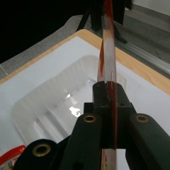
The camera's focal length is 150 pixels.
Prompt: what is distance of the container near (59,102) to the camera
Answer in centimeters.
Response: 42.5 cm

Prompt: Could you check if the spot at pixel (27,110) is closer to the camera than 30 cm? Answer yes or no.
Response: No

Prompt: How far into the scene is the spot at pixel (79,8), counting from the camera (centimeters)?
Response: 150.1 cm

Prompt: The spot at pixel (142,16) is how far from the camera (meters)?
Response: 1.689 m

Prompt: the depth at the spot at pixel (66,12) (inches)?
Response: 56.6 in

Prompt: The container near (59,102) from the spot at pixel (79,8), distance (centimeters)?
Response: 134.1 cm

